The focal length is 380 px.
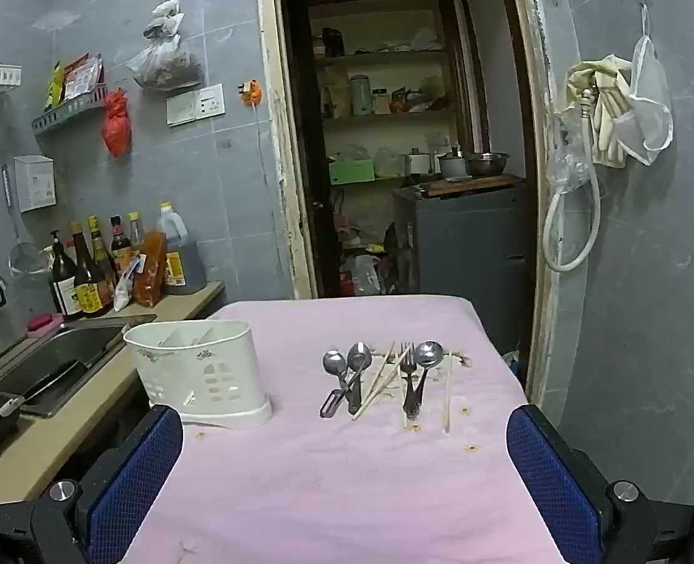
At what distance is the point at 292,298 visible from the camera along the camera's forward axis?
1062 millimetres

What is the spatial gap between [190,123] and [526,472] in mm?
1064

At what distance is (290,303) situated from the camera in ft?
2.426

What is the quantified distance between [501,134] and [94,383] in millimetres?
1834

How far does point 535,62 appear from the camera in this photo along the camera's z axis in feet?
2.696

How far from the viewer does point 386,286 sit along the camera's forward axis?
2.034 metres

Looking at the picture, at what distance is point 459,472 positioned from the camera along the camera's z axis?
0.335 m

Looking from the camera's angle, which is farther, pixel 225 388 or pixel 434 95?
pixel 434 95

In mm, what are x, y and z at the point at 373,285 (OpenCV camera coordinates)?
(135, 19, 1953)

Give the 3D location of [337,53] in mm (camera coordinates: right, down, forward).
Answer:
(-51, -1328, 1933)

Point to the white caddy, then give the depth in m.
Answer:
(200, 371), 0.419 m

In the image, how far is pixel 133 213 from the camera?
3.150 ft

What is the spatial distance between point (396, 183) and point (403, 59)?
77.6 centimetres

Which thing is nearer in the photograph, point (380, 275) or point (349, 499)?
point (349, 499)

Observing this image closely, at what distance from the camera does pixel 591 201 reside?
798 millimetres

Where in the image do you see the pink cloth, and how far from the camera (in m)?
[340, 532], 0.280 m

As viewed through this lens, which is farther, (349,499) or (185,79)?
(185,79)

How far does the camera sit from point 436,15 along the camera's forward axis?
73.06 inches

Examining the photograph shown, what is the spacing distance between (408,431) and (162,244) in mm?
793
